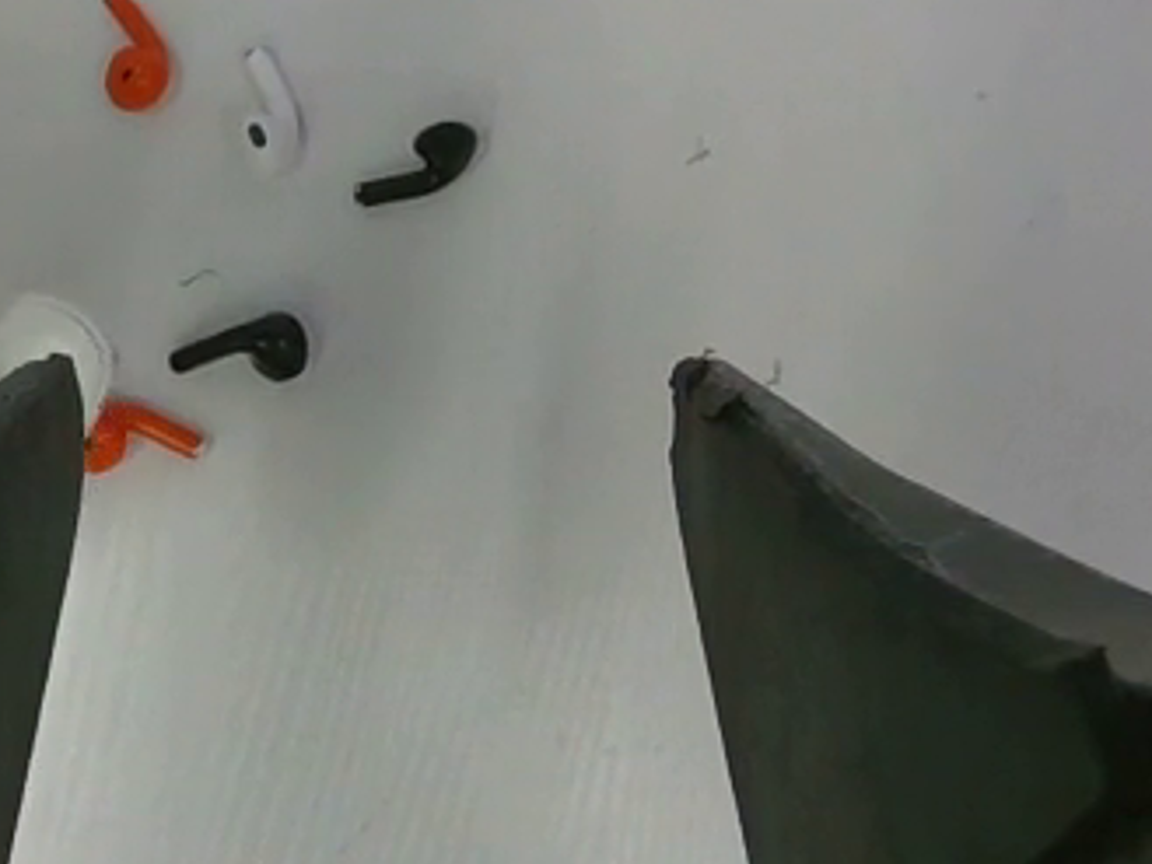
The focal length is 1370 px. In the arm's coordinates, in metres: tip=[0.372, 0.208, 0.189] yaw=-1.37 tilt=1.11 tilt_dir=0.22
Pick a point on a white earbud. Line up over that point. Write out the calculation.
White earbud: pixel (271, 131)
Spot straight below the gripper: (406, 468)
Offset right in the image ~ -0.033 m
Offset up in the image ~ 0.080 m
Image right, in the arm's axes = (cos(yaw), sin(yaw)) = (cos(-1.37), sin(-1.37)) = (0.199, -0.980)
Image up, in the arm's axes = (-sin(yaw), cos(yaw)) = (0.980, 0.199)
Move = offset right * image right + offset up * image up = -0.033 * (0.199, -0.980) + 0.080 * (0.980, 0.199) = (0.072, 0.048) m
Goal = tip + move = (0.372, 0.208) + (0.072, 0.048) = (0.444, 0.256) m
Length of the move = sqrt(0.072**2 + 0.048**2) = 0.087 m
Lined up before moving (within 0.02 m)? 0.087 >= 0.02, so no
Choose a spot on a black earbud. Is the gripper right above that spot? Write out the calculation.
Black earbud: pixel (449, 141)
Spot straight below the gripper: (406, 468)
Offset right in the image ~ 0.010 m
Offset up in the image ~ 0.075 m
Image right, in the arm's axes = (cos(yaw), sin(yaw)) = (cos(-1.37), sin(-1.37)) = (0.199, -0.980)
Image up, in the arm's axes = (-sin(yaw), cos(yaw)) = (0.980, 0.199)
Move = offset right * image right + offset up * image up = 0.010 * (0.199, -0.980) + 0.075 * (0.980, 0.199) = (0.075, 0.005) m
Goal = tip + move = (0.372, 0.208) + (0.075, 0.005) = (0.447, 0.213) m
Length of the move = sqrt(0.075**2 + 0.005**2) = 0.075 m
Lined up (within 0.02 m)? 0.075 >= 0.02, so no
